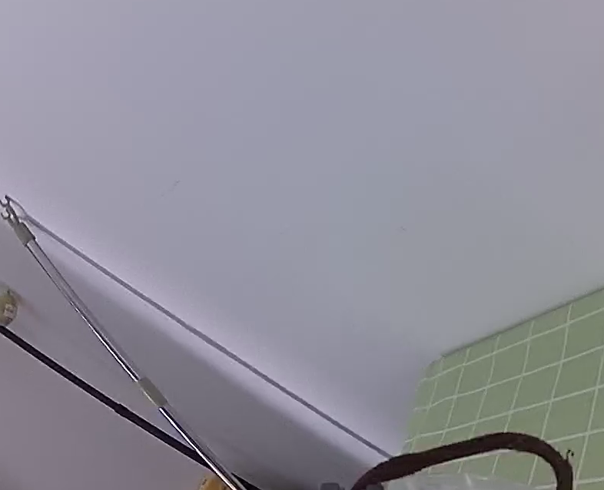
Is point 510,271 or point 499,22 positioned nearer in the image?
point 499,22

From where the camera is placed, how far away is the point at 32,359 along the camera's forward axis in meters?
1.271

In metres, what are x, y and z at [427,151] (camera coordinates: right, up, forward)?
(0.097, 0.076, 0.443)

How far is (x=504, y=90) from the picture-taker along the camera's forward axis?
0.373 meters

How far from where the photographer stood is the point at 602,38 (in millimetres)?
308

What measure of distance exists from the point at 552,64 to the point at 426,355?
39.0cm

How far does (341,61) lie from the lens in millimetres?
420

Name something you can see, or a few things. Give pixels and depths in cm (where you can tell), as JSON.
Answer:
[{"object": "white wall", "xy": [276, 74], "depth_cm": 45.7}, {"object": "thin metal rod", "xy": [99, 328]}, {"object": "brown handle", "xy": [506, 440]}]

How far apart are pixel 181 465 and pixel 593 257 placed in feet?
3.826

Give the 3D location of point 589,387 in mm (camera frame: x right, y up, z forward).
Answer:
(212, -100, 373)

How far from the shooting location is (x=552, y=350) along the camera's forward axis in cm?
44.0

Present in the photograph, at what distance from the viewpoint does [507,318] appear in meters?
0.529

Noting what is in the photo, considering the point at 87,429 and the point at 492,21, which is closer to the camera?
the point at 492,21

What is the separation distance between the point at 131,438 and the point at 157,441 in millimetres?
68

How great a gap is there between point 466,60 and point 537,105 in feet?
0.190

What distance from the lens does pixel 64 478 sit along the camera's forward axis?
1.219 metres

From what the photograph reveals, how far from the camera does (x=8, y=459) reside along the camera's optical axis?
3.886 feet
